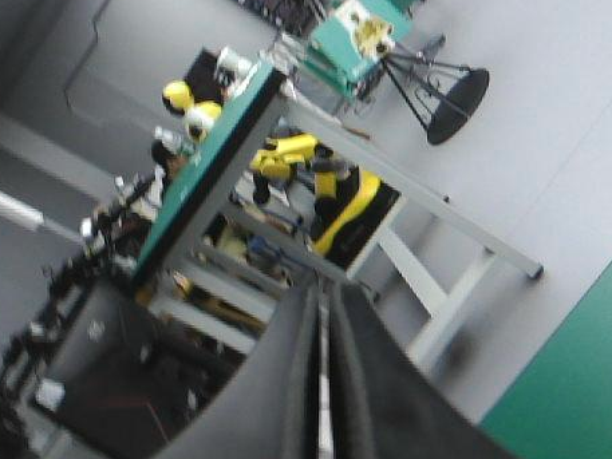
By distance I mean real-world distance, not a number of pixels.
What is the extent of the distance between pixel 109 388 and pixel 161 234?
0.447 metres

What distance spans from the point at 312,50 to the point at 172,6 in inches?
117.77

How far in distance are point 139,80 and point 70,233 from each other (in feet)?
14.297

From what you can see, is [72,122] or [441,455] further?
[72,122]

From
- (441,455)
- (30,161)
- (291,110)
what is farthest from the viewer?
(30,161)

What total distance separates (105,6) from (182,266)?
4.874 m

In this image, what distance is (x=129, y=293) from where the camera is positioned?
6.576ft

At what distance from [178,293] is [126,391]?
1.722ft

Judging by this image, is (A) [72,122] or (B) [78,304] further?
(A) [72,122]

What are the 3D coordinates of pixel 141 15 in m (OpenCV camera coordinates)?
(-1.544, -2.009, 6.079)

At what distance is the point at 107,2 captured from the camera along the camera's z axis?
6.056m

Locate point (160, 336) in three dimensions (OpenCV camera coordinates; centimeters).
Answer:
(-39.7, 28.9, 186.1)

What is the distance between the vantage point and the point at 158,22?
20.010 ft

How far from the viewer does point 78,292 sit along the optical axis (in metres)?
2.091

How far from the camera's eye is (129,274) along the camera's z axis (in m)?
2.031

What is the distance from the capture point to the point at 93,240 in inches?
80.62

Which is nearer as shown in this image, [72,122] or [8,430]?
[8,430]

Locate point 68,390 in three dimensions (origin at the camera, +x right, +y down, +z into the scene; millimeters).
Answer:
(-579, 389, 1697)

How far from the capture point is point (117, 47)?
6.178 m

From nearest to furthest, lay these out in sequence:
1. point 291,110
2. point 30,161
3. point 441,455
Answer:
point 441,455 < point 291,110 < point 30,161

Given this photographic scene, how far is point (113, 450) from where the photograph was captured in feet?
5.487

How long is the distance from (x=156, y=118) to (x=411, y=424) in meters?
6.576

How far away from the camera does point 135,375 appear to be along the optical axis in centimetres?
178.5
